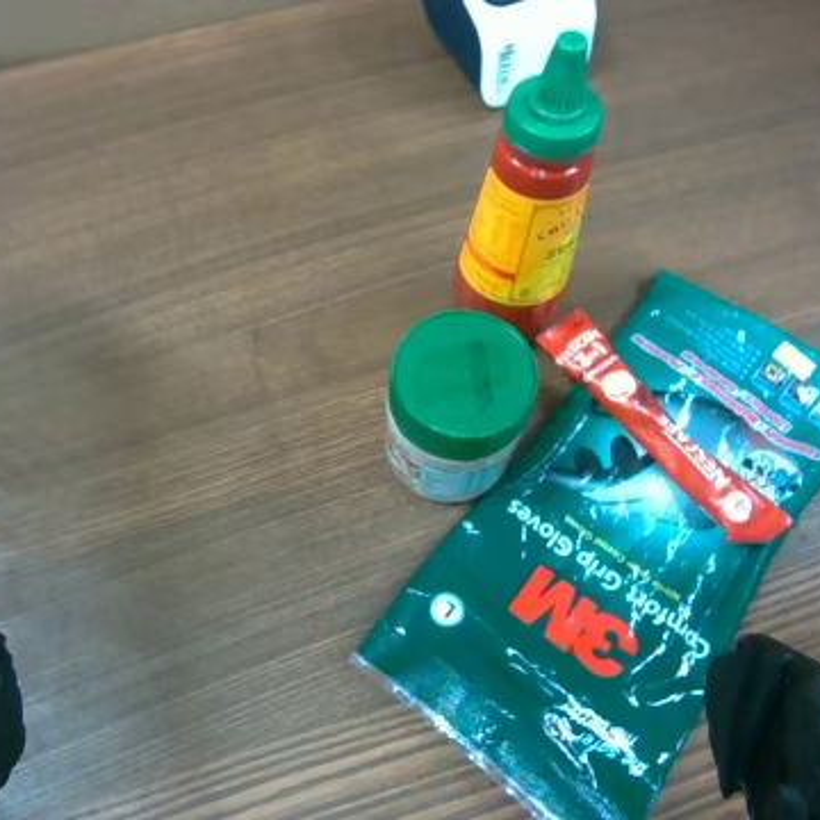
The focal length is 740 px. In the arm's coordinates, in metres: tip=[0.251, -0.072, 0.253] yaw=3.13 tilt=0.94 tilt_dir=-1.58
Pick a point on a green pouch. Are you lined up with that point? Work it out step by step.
Green pouch: at (547, 636)
Spot straight below the gripper: (377, 760)
Gap right in the image ≈ 0.079 m
Gap up in the image ≈ 0.052 m
Image right, in the arm's axes = (cos(yaw), sin(yaw)) = (cos(3.13), sin(3.13)) = (-1.000, 0.012)
Image up, in the arm's axes = (-sin(yaw), cos(yaw)) = (-0.012, -1.000)
Move = gap right · image right + gap up · image up = 0.079 · (-1.000, 0.012) + 0.052 · (-0.012, -1.000) = (-0.080, -0.051) m
Goal = tip + move = (0.251, -0.072) + (-0.080, -0.051) = (0.171, -0.123) m
Length of the move = √((-0.080)² + (-0.051)²) = 0.095 m
Lined up (within 0.02 m)? 0.095 ≥ 0.02, so no
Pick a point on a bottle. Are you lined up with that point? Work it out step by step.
Bottle: at (513, 269)
Spot straight below the gripper: (377, 760)
Gap right in the image ≈ 0.067 m
Gap up in the image ≈ 0.218 m
Image right, in the arm's axes = (cos(yaw), sin(yaw)) = (cos(3.13), sin(3.13)) = (-1.000, 0.012)
Image up, in the arm's axes = (-sin(yaw), cos(yaw)) = (-0.012, -1.000)
Move = gap right · image right + gap up · image up = 0.067 · (-1.000, 0.012) + 0.218 · (-0.012, -1.000) = (-0.070, -0.217) m
Goal = tip + move = (0.251, -0.072) + (-0.070, -0.217) = (0.181, -0.289) m
Length of the move = √((-0.070)² + (-0.217)²) = 0.228 m
Lined up (within 0.02 m)? 0.228 ≥ 0.02, so no
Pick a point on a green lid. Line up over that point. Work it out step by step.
Green lid: at (461, 383)
Spot straight below the gripper: (377, 760)
Gap right in the image ≈ 0.037 m
Gap up in the image ≈ 0.147 m
Image right, in the arm's axes = (cos(yaw), sin(yaw)) = (cos(3.13), sin(3.13)) = (-1.000, 0.012)
Image up, in the arm's axes = (-sin(yaw), cos(yaw)) = (-0.012, -1.000)
Move = gap right · image right + gap up · image up = 0.037 · (-1.000, 0.012) + 0.147 · (-0.012, -1.000) = (-0.039, -0.147) m
Goal = tip + move = (0.251, -0.072) + (-0.039, -0.147) = (0.212, -0.219) m
Length of the move = √((-0.039)² + (-0.147)²) = 0.152 m
Already lined up (within 0.02 m)? 0.152 ≥ 0.02, so no
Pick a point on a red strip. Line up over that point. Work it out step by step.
Red strip: at (741, 509)
Spot straight below the gripper: (377, 760)
Gap right in the image ≈ 0.184 m
Gap up in the image ≈ 0.115 m
Image right, in the arm's axes = (cos(yaw), sin(yaw)) = (cos(3.13), sin(3.13)) = (-1.000, 0.012)
Image up, in the arm's axes = (-sin(yaw), cos(yaw)) = (-0.012, -1.000)
Move = gap right · image right + gap up · image up = 0.184 · (-1.000, 0.012) + 0.115 · (-0.012, -1.000) = (-0.185, -0.113) m
Goal = tip + move = (0.251, -0.072) + (-0.185, -0.113) = (0.066, -0.185) m
Length of the move = √((-0.185)² + (-0.113)²) = 0.217 m
Already lined up (within 0.02 m)? 0.217 ≥ 0.02, so no
